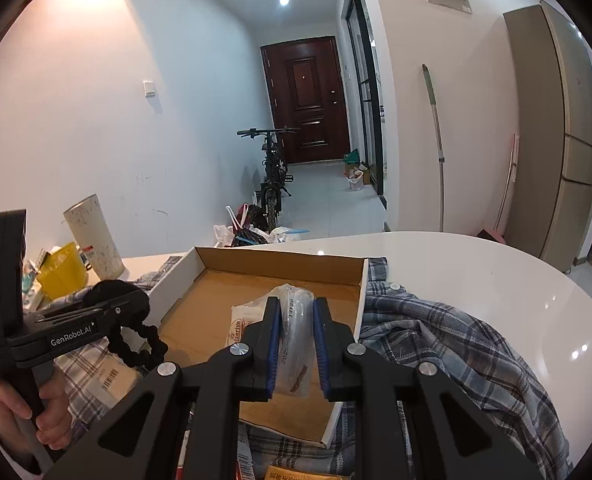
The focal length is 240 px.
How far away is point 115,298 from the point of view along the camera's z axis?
0.517 ft

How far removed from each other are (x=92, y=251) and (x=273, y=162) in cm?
214.0

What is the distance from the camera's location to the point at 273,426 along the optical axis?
142 millimetres

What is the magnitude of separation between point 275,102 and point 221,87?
1.907 meters

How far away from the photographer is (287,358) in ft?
0.353

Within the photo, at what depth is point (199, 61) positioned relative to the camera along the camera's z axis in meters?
1.322

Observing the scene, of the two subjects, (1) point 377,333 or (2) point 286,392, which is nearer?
(2) point 286,392

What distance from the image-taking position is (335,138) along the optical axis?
11.916 ft

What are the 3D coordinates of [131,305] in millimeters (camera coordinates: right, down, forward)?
(-140, 55, 161)

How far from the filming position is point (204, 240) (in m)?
1.513

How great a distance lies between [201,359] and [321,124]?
3.925 m

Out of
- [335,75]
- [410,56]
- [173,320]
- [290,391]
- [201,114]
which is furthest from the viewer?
[335,75]

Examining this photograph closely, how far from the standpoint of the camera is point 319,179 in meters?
3.057

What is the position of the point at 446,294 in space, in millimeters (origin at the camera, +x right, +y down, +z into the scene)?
(183, 66, 242)

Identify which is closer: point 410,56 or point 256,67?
point 410,56

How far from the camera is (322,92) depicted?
3255 mm

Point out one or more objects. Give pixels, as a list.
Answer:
- clear plastic packet (290, 332)

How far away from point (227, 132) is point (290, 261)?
199.3cm
